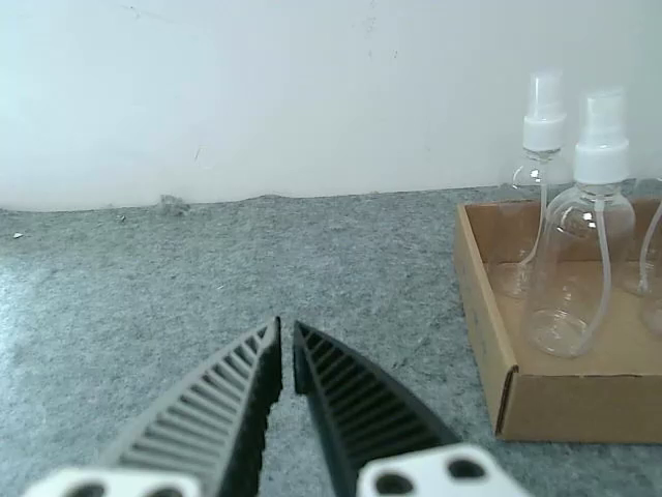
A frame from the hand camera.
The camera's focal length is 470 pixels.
Q: Give me the difference in range between pixel column 338, row 80 and pixel column 430, row 281, the first being farther. Use cm.
A: 8.1 centimeters
Q: distance camera pixel column 467, row 81
Use cm.
A: 51.6 centimeters
Q: What's the distance between pixel column 562, row 448 and pixel column 467, row 81? Use cm.
A: 38.1 centimeters
Q: Camera distance of pixel column 476, row 403? Use cm.
A: 33.8 centimeters
